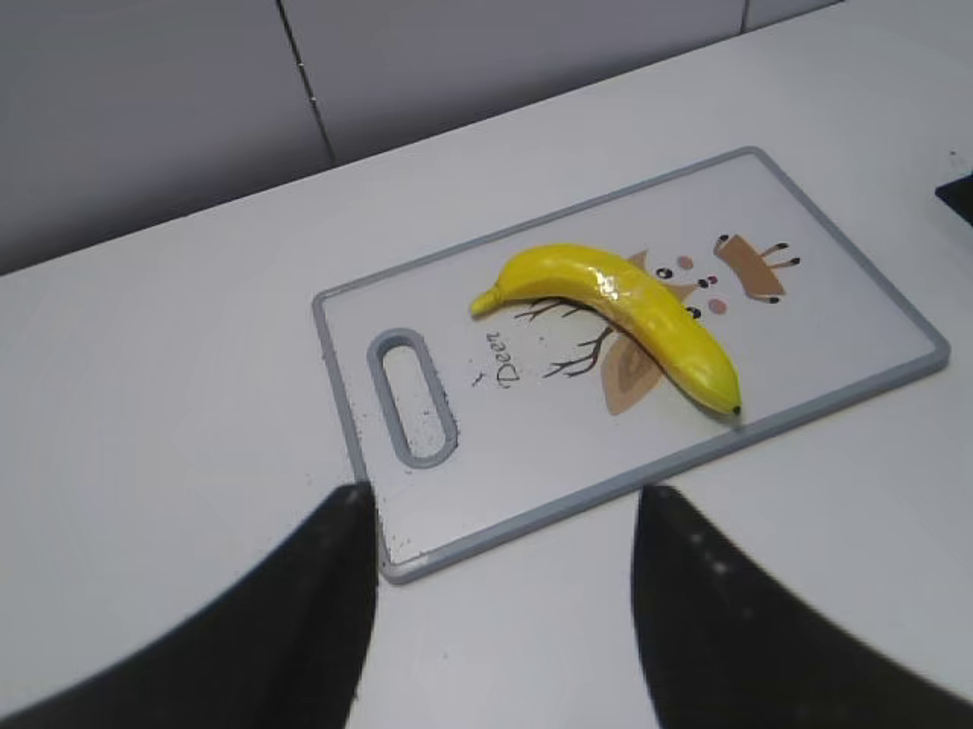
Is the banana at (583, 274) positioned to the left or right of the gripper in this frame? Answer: right
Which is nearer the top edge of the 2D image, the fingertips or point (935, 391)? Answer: point (935, 391)
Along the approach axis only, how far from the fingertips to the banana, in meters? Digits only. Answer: 0.368
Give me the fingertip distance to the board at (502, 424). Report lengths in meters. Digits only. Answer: 0.342
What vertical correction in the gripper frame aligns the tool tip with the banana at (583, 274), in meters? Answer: down 0.055
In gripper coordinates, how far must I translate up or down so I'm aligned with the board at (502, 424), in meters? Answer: down 0.136
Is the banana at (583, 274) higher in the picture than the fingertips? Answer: yes
